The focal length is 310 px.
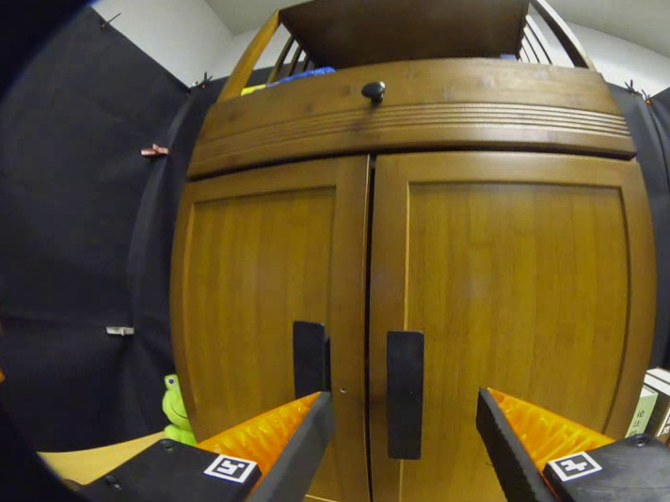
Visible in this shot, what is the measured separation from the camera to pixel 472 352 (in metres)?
0.237

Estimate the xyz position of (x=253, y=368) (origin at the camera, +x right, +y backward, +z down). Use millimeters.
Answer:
(-103, -326, 155)

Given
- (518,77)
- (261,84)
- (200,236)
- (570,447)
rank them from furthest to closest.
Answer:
1. (261,84)
2. (200,236)
3. (518,77)
4. (570,447)

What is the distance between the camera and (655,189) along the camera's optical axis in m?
0.574

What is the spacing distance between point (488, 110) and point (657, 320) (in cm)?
100.9

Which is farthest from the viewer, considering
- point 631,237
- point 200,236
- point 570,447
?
point 200,236

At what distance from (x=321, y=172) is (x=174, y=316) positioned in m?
0.299

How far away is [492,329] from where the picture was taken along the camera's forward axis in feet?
0.763

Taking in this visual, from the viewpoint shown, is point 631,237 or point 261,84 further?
point 261,84

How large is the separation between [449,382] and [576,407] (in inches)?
5.46

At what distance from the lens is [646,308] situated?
165 millimetres

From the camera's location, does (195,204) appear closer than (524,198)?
No

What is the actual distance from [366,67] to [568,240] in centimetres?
34.6

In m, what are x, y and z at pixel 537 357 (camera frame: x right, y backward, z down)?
(0.178, -0.211, 0.112)

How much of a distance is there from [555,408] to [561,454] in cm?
21.2

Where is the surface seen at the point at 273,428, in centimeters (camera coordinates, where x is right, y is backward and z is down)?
(-3.1, -10.7, 8.4)

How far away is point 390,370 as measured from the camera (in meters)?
0.227

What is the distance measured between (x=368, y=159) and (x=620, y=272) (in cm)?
28.9

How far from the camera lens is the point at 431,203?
270mm

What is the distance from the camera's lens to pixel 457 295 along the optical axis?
0.250 metres

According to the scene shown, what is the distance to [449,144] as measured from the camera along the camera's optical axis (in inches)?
10.67

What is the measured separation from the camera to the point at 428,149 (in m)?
0.285

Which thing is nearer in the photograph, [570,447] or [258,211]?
[570,447]
